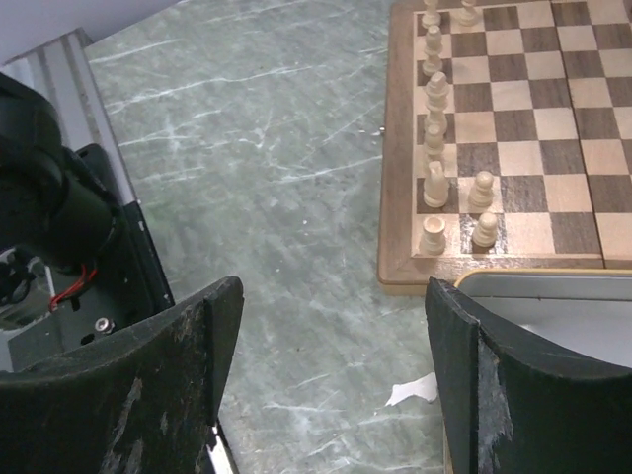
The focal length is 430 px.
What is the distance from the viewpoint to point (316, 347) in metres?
0.30

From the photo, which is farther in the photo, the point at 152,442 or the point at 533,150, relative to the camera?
the point at 533,150

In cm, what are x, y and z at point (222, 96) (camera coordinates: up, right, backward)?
(13.9, -9.1, -43.0)

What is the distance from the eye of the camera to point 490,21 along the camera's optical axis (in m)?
0.37

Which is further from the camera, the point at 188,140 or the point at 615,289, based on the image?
the point at 188,140

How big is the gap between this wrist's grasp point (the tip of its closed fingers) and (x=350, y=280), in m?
0.17

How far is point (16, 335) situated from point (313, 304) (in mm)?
236

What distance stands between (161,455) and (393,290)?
0.727 feet

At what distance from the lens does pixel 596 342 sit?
258mm

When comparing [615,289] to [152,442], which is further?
[615,289]

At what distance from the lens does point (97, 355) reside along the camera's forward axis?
8.3 centimetres

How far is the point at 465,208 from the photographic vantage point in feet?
0.96

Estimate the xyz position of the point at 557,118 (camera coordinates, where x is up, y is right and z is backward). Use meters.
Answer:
(0.089, 0.183, -0.309)

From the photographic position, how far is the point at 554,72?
32.8cm

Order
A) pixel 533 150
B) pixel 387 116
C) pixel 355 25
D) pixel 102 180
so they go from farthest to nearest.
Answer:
pixel 355 25 > pixel 102 180 > pixel 387 116 > pixel 533 150

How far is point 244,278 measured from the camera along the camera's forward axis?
0.34 m

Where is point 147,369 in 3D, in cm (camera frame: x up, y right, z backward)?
(-2.5, -3.2, -8.4)

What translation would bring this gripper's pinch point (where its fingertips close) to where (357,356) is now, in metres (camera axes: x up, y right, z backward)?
(-0.063, 0.023, -0.140)

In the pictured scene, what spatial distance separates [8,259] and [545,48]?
0.48 m

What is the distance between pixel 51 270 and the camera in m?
0.35

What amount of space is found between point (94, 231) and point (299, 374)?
0.19 m

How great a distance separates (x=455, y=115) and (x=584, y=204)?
0.384ft

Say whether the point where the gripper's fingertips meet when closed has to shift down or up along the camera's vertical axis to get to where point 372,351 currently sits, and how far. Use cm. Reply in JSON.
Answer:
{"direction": "down", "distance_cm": 5.9}

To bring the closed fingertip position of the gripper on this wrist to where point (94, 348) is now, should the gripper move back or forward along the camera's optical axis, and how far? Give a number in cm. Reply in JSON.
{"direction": "back", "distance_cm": 5.9}

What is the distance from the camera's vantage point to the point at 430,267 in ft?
0.92

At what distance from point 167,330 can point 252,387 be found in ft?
0.71

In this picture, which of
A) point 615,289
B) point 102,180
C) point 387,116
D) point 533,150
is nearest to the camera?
point 615,289
